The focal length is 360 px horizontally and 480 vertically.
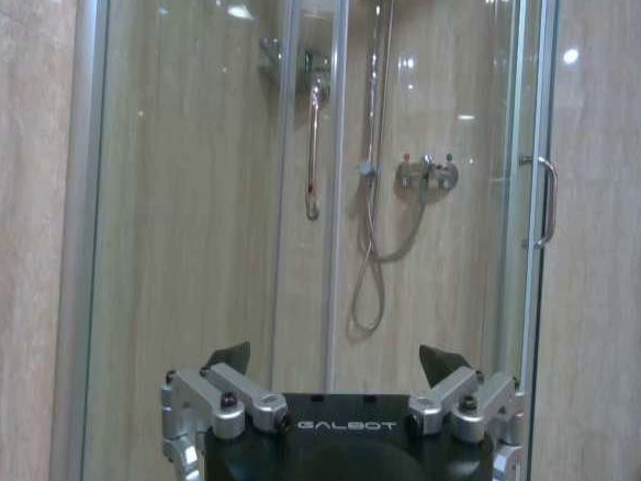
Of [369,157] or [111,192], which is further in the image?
[369,157]

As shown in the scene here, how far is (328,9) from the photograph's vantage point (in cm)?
55.2

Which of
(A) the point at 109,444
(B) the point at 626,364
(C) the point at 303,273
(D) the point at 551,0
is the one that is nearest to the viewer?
(C) the point at 303,273

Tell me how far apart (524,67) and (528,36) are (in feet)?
0.171

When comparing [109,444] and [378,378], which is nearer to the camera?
[109,444]

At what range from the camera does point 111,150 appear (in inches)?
25.45

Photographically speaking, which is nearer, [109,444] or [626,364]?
[109,444]

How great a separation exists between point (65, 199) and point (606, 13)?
4.840 ft

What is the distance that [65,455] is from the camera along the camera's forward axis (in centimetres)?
63.2

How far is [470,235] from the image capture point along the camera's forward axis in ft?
3.895

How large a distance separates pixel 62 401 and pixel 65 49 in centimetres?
45.5

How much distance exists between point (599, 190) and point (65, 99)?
139.1cm

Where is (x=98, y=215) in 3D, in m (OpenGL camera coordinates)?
(-0.394, 0.033, -0.629)

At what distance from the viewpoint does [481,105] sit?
118.9 cm

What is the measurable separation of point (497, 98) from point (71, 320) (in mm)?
1240

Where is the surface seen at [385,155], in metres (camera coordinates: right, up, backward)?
(0.230, 0.227, -1.263)

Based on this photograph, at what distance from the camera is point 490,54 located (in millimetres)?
1185

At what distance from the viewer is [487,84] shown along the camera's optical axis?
3.890 ft

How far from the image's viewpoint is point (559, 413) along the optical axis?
1120 millimetres

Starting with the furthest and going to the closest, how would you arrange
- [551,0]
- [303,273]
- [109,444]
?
[551,0] > [109,444] > [303,273]

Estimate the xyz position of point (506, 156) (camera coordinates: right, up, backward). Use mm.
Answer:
(562, 191, -1080)

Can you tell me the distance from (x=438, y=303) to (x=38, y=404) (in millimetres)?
1064

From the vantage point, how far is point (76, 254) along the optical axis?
631 mm
